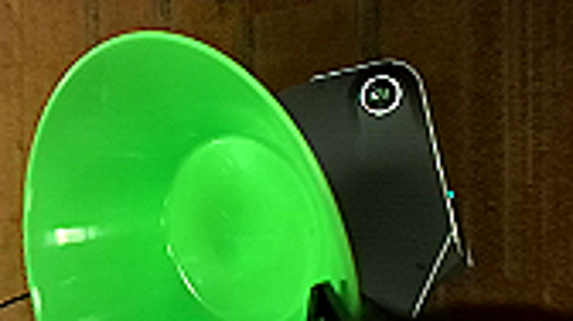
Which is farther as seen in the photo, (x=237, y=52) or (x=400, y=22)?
(x=237, y=52)

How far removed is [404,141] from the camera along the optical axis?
1.362 feet

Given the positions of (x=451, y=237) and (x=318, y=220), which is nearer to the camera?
(x=318, y=220)

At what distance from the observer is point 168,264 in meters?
0.188

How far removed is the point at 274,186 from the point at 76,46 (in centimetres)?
131.2

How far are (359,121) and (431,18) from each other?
0.387 meters

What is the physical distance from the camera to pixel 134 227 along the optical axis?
0.186 metres

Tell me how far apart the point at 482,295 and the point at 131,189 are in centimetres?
70.7

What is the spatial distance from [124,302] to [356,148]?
0.346 metres

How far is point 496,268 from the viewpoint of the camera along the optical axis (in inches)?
24.17

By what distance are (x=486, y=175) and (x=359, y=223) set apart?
14.33 inches

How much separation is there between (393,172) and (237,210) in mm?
302

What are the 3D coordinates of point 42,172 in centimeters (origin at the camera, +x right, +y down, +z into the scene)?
(-13.1, 0.7, 16.6)

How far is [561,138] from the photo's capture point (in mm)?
577

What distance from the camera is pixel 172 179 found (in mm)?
191

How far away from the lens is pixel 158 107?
0.163 meters

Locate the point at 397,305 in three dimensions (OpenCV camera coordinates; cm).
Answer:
(14.4, 18.8, 39.7)

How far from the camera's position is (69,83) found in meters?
0.148

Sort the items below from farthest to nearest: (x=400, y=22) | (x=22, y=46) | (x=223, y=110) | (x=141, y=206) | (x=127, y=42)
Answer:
(x=22, y=46)
(x=400, y=22)
(x=141, y=206)
(x=223, y=110)
(x=127, y=42)

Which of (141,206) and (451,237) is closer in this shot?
(141,206)

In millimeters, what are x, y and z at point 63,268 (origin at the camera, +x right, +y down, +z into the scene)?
(-124, 60, 171)

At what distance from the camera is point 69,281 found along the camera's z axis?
17.0cm

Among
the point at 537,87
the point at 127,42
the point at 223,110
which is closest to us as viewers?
the point at 127,42
